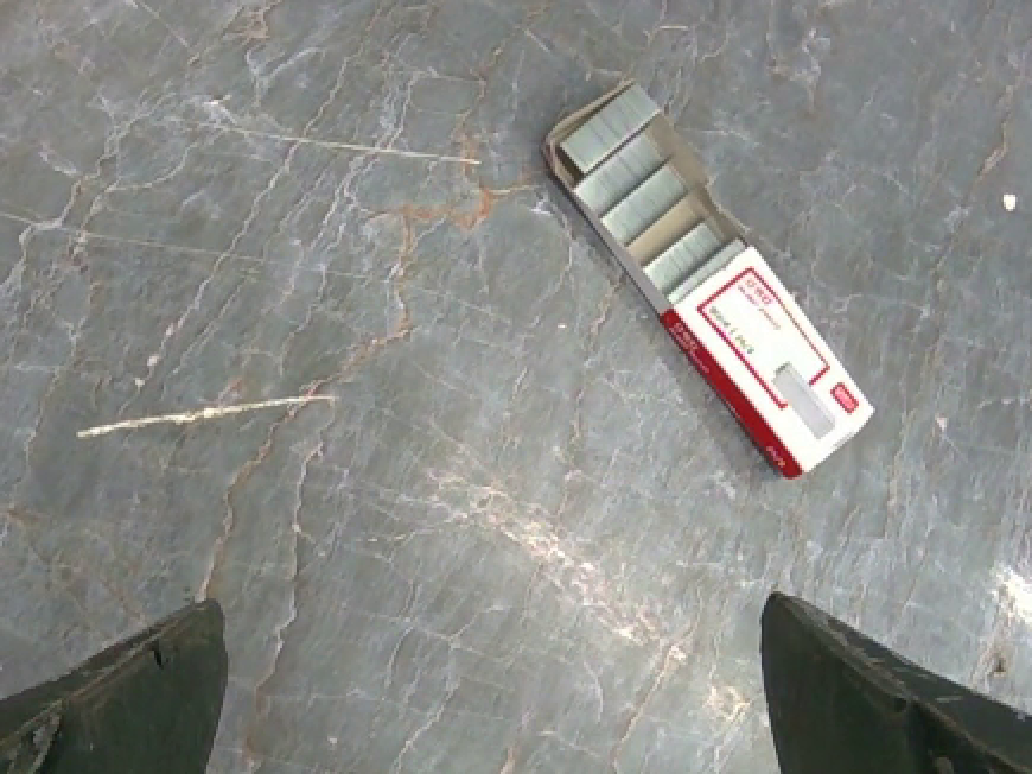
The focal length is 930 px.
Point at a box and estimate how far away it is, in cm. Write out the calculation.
Position in the image: (634, 176)
Edge pixels: (584, 110), (832, 449)
Size in pixels = √((832 − 584)² + (449 − 110)²) = 420 px
Real size ≈ 13.4 cm
Distance from the camera = focal length × real size / size in pixels = 930 × 13.4 / 420 = 29.7 cm
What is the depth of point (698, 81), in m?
0.320
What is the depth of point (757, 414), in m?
0.296
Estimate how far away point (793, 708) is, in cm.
13.2
